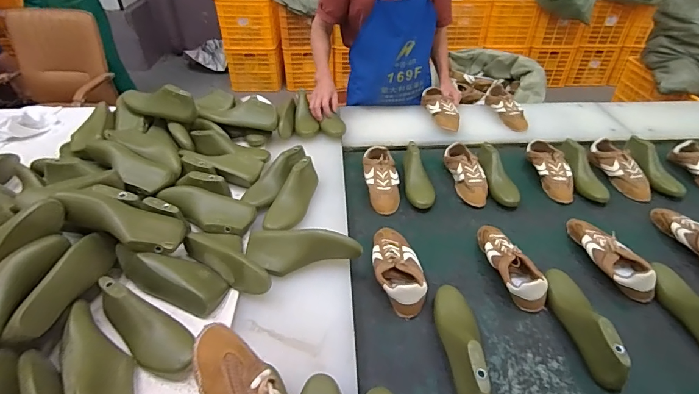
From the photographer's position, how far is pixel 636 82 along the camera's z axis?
6.176ft

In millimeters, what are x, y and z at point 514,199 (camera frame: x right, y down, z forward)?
(457, 6, 1050)

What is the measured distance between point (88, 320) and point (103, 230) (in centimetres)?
19.4

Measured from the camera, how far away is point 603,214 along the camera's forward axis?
1048mm

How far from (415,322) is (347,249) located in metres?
0.20

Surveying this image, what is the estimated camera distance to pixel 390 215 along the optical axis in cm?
103.2

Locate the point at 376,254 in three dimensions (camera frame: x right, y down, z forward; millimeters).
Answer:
(65, 129, 891)

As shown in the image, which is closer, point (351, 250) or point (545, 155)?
point (351, 250)

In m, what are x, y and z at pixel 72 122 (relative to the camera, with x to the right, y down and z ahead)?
(-0.950, -0.258, 1.365)

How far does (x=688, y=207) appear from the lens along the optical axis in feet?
3.81

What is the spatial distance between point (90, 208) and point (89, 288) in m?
0.15

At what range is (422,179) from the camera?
108.8 centimetres

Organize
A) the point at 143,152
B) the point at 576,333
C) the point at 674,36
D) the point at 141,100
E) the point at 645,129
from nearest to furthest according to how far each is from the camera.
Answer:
the point at 576,333 → the point at 143,152 → the point at 141,100 → the point at 645,129 → the point at 674,36

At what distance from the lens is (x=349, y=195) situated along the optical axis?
110.2 cm

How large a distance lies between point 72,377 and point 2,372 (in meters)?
0.11

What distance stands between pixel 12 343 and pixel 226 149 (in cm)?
61.0

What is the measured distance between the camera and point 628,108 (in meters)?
1.45

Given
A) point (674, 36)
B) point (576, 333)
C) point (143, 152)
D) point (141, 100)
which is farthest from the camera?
point (674, 36)

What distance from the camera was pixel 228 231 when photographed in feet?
2.96

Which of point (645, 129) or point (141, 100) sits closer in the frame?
point (141, 100)

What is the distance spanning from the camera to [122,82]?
7.223 ft

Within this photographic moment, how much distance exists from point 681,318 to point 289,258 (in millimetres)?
818

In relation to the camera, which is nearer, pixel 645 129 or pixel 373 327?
pixel 373 327
